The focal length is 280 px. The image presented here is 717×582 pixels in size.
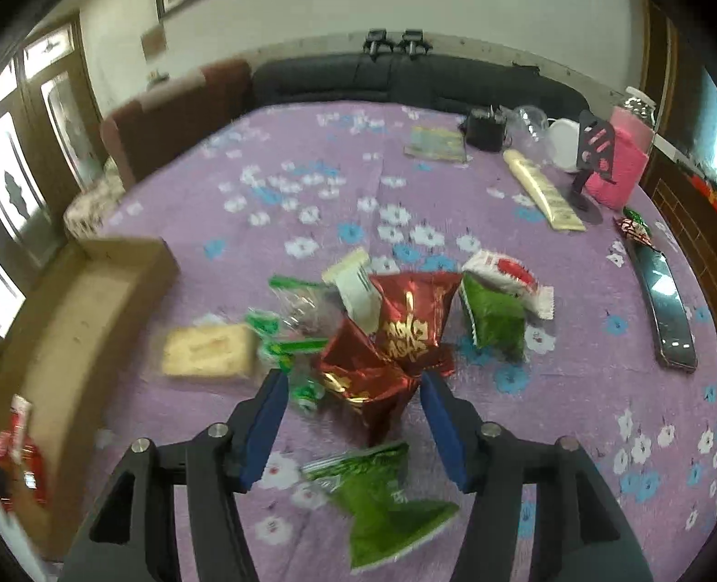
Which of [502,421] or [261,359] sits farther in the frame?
[261,359]

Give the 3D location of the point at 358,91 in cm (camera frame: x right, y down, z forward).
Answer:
(0.2, -94.5, 108.9)

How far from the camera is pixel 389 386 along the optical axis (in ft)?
0.387

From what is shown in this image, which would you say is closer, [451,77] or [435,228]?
[435,228]

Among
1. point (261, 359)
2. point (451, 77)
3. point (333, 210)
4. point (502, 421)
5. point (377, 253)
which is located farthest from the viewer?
point (451, 77)

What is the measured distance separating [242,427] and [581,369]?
0.653ft

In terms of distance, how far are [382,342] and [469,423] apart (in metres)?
0.072

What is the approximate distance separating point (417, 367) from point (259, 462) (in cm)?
9.2

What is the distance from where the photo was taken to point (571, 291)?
7.16 inches

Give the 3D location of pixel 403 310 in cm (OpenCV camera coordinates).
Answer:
(2.3, 1.0, 14.1)

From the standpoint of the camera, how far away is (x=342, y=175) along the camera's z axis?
292 millimetres

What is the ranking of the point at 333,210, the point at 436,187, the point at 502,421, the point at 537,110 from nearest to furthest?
the point at 502,421 → the point at 333,210 → the point at 436,187 → the point at 537,110

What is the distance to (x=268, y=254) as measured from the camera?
218mm

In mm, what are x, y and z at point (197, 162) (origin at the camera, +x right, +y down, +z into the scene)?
(-259, -211, 366)

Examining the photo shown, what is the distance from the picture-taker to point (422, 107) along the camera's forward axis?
3.454ft

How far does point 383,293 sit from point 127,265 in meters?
0.260

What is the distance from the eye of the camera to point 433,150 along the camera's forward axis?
32.6cm

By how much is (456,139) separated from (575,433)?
39.0 centimetres

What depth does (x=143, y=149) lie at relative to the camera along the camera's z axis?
862 mm

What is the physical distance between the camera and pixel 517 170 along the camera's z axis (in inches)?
11.08

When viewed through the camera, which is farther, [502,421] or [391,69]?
[391,69]

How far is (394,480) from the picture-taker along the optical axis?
4.51 inches

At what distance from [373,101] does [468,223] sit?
1196 mm
